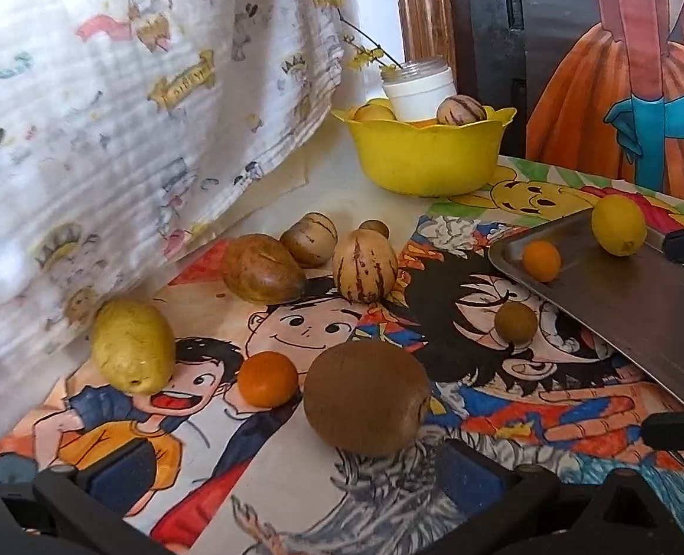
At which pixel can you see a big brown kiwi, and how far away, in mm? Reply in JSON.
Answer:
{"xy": [366, 397], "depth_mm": 189}

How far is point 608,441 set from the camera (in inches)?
7.63

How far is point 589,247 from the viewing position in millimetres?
375

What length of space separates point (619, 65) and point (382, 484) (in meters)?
0.850

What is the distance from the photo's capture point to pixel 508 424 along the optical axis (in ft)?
0.700

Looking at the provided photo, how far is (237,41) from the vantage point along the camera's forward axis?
35.7 cm

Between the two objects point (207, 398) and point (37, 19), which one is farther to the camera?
point (207, 398)

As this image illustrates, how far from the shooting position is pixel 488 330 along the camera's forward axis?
0.287 meters

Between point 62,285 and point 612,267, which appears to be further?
point 612,267

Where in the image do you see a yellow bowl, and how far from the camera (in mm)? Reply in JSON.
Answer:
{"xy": [422, 154], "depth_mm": 451}

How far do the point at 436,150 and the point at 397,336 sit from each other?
0.241 m

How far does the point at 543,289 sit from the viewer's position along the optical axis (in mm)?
308

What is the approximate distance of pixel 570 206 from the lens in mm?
488

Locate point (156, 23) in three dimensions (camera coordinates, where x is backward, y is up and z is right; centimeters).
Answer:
(-22.7, 16.7, -11.1)

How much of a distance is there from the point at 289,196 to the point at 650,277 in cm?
38.4

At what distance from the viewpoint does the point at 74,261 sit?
0.718 ft

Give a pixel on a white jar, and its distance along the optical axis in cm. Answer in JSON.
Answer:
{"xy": [417, 89], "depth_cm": 44.6}

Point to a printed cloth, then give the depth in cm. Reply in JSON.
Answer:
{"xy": [56, 104], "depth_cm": 18.2}

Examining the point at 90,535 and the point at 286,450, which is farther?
the point at 286,450

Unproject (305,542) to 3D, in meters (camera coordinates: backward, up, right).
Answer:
(-0.160, -0.111, -0.014)

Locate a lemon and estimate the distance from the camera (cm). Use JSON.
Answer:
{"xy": [618, 225], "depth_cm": 33.4}

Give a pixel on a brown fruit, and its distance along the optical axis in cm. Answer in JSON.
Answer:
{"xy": [263, 269], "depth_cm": 30.8}

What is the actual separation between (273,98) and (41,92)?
251 mm
